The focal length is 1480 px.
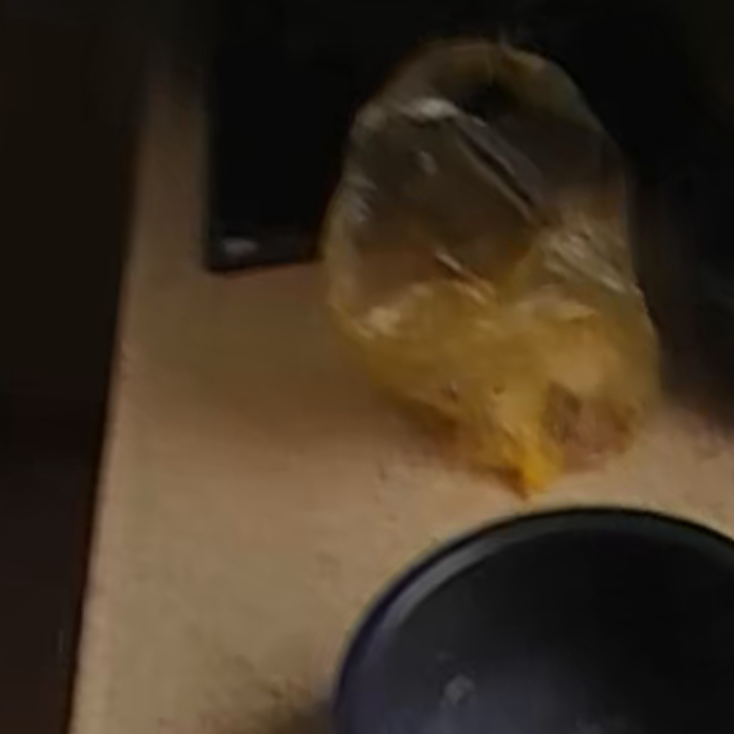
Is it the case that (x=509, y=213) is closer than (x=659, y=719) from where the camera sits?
No

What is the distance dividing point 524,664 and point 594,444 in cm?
20.4

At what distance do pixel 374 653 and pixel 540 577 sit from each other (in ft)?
0.387

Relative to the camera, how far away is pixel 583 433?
0.877 meters

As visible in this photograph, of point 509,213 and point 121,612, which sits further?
point 509,213

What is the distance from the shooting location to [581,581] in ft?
2.287

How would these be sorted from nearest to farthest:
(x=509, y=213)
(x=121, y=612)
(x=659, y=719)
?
(x=659, y=719) → (x=121, y=612) → (x=509, y=213)

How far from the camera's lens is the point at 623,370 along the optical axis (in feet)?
2.778

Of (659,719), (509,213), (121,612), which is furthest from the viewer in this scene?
(509,213)

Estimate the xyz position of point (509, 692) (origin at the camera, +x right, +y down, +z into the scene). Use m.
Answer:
(0.069, 0.157, 0.710)

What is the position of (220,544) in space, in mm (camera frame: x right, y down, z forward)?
(-84, 104, 883)

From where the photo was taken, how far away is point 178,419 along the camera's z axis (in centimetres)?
97.6

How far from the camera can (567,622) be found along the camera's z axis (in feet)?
2.311

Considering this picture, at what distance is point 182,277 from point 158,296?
0.095 ft

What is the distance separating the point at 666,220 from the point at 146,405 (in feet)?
1.165

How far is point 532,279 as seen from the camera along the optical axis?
789 millimetres

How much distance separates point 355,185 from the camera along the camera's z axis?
0.937 metres

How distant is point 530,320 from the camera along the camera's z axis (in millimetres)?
775

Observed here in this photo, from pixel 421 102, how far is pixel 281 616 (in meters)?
0.309

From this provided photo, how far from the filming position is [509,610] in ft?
2.329

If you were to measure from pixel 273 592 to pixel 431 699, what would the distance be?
164 millimetres

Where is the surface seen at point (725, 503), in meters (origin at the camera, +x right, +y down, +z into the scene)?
(0.213, 0.081, 0.863)
